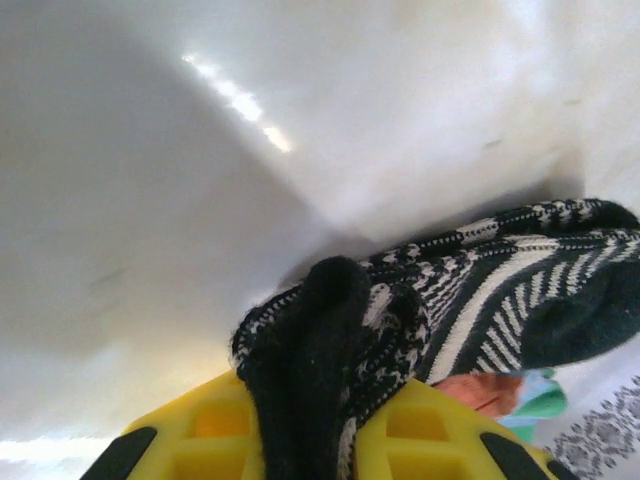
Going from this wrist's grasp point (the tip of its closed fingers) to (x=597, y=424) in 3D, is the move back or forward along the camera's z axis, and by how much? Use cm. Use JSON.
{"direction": "forward", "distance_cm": 52.2}

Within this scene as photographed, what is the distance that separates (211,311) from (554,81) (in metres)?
0.09

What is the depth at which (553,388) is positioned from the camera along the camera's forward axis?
0.30 m

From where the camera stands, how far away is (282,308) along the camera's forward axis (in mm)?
80

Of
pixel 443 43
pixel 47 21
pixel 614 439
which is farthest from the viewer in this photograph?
pixel 614 439

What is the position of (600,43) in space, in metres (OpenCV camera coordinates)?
(0.061, -0.042, 0.082)

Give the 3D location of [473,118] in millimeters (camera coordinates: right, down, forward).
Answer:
(32, -25, 78)

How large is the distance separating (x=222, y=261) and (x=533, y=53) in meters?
0.07

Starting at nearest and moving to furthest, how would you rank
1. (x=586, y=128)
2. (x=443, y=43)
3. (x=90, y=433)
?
(x=443, y=43)
(x=90, y=433)
(x=586, y=128)

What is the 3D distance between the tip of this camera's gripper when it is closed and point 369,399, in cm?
2.4

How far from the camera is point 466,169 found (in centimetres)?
8.8

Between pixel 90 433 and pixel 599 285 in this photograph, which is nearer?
pixel 90 433

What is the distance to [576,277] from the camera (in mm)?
114

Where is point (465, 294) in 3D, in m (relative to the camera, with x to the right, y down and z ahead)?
(0.040, 0.013, 0.102)

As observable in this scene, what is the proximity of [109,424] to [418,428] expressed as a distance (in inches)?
2.54

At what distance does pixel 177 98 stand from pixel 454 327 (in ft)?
0.32

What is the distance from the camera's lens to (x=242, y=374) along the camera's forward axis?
74mm

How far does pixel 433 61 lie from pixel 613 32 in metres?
0.05

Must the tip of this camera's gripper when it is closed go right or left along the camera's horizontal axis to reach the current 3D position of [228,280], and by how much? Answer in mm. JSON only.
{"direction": "left", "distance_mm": 17}

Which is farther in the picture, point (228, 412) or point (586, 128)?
point (586, 128)

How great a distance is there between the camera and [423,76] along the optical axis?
65 millimetres

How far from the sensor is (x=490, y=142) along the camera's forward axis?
0.281 feet

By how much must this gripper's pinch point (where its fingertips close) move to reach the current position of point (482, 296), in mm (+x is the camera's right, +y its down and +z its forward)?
(45, -20, 14)

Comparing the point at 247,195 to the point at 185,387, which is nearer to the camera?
the point at 247,195

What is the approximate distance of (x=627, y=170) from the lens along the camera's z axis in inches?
5.37

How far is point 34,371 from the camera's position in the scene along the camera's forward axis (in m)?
0.06

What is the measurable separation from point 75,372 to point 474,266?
0.09 meters
